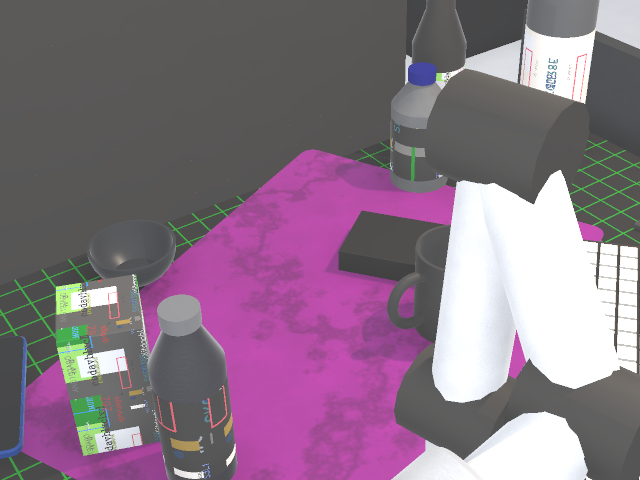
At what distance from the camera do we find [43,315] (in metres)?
0.93

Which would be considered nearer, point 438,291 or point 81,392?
point 81,392

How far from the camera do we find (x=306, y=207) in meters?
1.07

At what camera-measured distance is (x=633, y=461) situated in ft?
1.53

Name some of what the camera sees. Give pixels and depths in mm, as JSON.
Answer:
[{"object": "bowl", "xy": [133, 250], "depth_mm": 997}, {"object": "bottle", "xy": [191, 395], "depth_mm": 689}]

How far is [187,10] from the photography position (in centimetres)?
122.4

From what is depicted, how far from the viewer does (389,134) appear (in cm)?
153.2

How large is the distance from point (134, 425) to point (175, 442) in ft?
0.23

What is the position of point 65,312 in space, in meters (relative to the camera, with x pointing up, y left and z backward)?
(-0.055, 0.193, -0.741)

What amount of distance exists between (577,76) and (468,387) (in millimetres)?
633

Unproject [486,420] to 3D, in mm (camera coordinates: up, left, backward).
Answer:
(-100, -93, -543)

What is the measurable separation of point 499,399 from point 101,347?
0.32m

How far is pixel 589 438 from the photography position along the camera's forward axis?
0.46m

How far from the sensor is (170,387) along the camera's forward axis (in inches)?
27.00

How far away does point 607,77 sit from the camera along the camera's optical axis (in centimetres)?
115.8

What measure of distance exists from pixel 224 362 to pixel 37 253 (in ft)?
2.10

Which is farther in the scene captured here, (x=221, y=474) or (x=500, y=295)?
(x=221, y=474)

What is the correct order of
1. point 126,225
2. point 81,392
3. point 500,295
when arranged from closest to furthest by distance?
point 500,295
point 81,392
point 126,225
